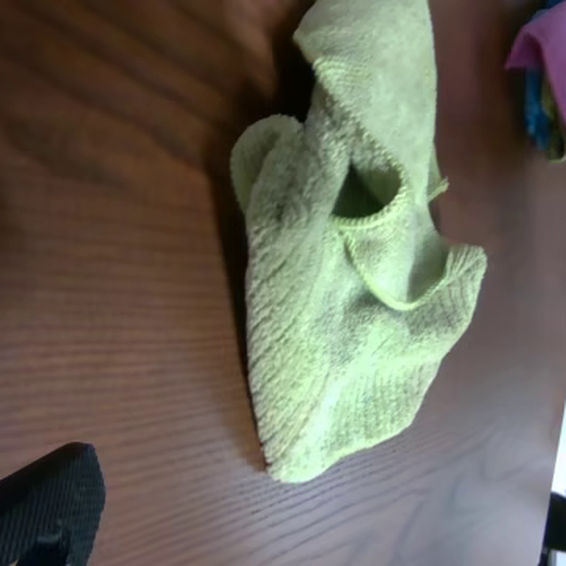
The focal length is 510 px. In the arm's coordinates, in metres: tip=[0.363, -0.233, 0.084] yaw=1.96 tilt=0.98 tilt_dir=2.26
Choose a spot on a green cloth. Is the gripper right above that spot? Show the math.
Green cloth: pixel (362, 288)
Where the gripper would land: (57, 358)
Offset right in the picture: about 0.134 m
Offset up in the picture: about 0.000 m
Picture right, in the arm's axes = (cos(yaw), sin(yaw)) = (cos(1.96), sin(1.96)) = (-0.379, 0.925)
Picture up, in the arm's axes = (-sin(yaw), cos(yaw)) = (-0.925, -0.379)
Move = offset right * picture right + offset up * picture up = 0.134 * (-0.379, 0.925) + 0.000 * (-0.925, -0.379) = (-0.051, 0.124) m
New position = tip + move = (0.363, -0.233) + (-0.051, 0.124) = (0.312, -0.109) m
Length of the move = sqrt((-0.051)^2 + 0.124^2) = 0.134 m
Lined up (within 0.02 m)? 0.134 >= 0.02, so no
